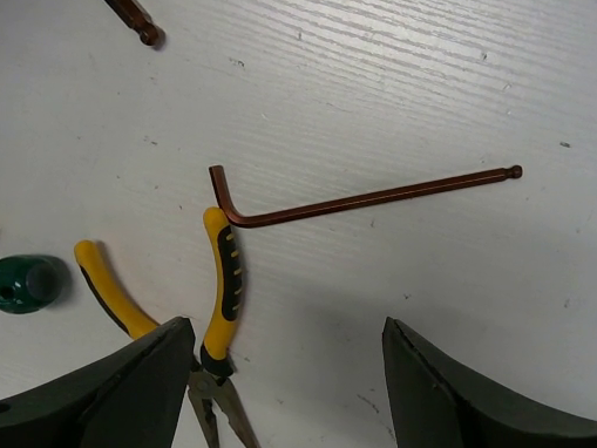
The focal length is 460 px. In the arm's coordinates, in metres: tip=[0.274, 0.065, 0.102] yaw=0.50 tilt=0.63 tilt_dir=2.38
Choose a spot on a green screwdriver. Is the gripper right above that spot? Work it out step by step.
Green screwdriver: at (7, 284)
Where the gripper would land: (334, 260)
Offset right in the image ~ -0.175 m
Offset up in the image ~ -0.017 m
Image right, in the arm's axes = (cos(yaw), sin(yaw)) = (cos(0.50), sin(0.50)) = (0.878, 0.479)
Image up, in the arm's axes = (-sin(yaw), cos(yaw)) = (-0.479, 0.878)
Move = offset right * image right + offset up * image up = -0.175 * (0.878, 0.479) + (-0.017) * (-0.479, 0.878) = (-0.146, -0.099) m
Target = tip + move = (0.274, 0.065) + (-0.146, -0.099) = (0.128, -0.034) m
Length of the move = sqrt((-0.146)**2 + (-0.099)**2) = 0.176 m
Lined up (within 0.02 m)? 0.176 >= 0.02, so no
